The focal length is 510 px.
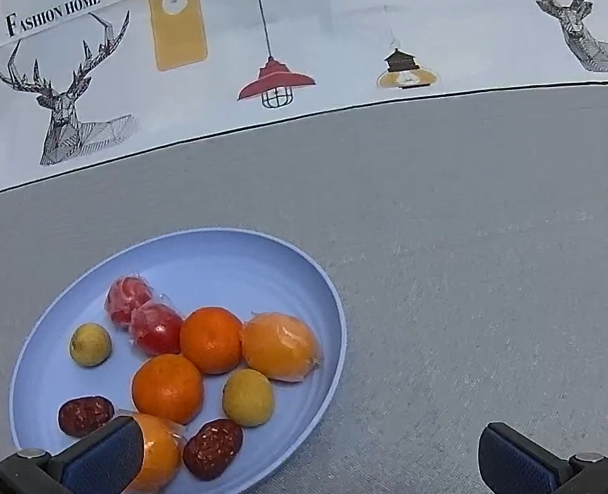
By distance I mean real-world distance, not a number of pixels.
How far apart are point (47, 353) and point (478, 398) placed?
0.256 metres

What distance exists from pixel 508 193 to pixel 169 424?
280 mm

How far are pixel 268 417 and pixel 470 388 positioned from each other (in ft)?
0.338

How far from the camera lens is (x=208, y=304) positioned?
314 mm

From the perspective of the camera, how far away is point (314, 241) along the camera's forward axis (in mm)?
351

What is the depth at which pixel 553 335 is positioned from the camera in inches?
10.27

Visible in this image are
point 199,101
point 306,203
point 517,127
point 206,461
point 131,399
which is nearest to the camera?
point 206,461

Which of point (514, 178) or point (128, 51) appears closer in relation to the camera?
point (514, 178)

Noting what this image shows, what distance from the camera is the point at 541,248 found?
31.2cm

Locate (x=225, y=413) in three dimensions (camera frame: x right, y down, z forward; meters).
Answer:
(-0.039, 0.081, 0.243)

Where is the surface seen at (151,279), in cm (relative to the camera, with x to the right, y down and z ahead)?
(-10.3, 2.0, 33.7)

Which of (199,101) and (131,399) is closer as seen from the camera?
(131,399)

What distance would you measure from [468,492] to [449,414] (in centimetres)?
4.3

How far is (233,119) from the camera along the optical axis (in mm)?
507

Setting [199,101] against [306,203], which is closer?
[306,203]

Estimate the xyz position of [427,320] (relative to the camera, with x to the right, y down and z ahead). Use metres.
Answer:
(0.070, 0.041, 0.284)

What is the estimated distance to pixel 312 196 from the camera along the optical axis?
39.0cm

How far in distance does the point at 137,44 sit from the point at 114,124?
102 mm

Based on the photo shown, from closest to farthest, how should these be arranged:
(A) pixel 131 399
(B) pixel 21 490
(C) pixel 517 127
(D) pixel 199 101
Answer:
(B) pixel 21 490 → (A) pixel 131 399 → (C) pixel 517 127 → (D) pixel 199 101

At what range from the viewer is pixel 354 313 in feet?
0.980

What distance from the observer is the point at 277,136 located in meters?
0.470

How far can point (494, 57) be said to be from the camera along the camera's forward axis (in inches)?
20.52

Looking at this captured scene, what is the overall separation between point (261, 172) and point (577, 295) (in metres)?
0.263
